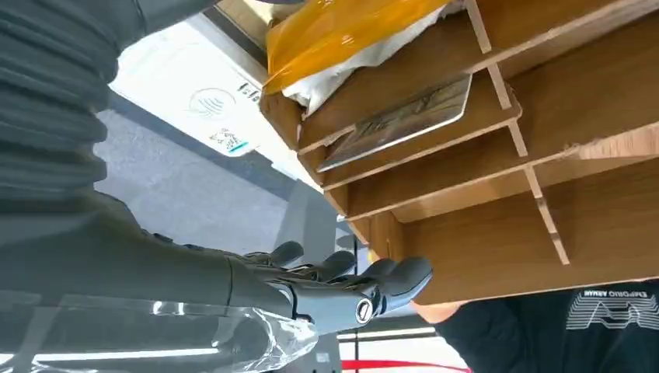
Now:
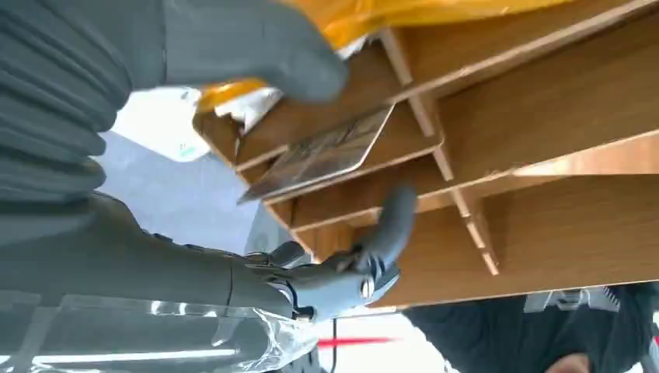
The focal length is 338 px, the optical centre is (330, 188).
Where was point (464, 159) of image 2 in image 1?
[539, 135]
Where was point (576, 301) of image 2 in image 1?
[624, 320]
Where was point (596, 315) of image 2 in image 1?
[646, 333]
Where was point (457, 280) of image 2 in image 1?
[521, 272]
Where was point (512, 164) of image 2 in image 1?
[593, 136]
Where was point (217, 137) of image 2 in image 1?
[282, 121]
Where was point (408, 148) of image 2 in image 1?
[482, 122]
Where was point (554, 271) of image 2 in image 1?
[634, 259]
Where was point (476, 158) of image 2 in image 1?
[552, 134]
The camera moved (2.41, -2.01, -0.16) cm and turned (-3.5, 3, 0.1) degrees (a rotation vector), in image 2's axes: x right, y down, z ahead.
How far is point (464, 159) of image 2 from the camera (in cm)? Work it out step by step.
Match in image 1: (539, 135)
Lens distortion: small
Corrected for the turn = (539, 135) rotated by (3.5, -3, -0.1) degrees = (517, 115)
Disparity in x = 517 − 464 = 53 px
Pixels from centre = 517 − 330 = 187 px
Depth = (focal length × move right − pixels from centre × move ahead) ÷ disparity = (338 × 2.41 − 187 × (-0.16)) ÷ 53 = (814.58 − (-29.92)) ÷ 53 = 844.5 ÷ 53 = 15.9 cm
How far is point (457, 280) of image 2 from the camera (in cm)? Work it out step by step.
Match in image 1: (521, 272)
Lens distortion: small
Corrected for the turn = (521, 272) rotated by (3.5, -3, -0.1) degrees = (496, 248)
Disparity in x = 496 − 457 = 39 px
Pixels from centre = 496 − 330 = 166 px
Depth = (focal length × move right − pixels from centre × move ahead) ÷ disparity = (338 × 2.41 − 166 × (-0.16)) ÷ 39 = (814.58 − (-26.56)) ÷ 39 = 841.14 ÷ 39 = 21.6 cm
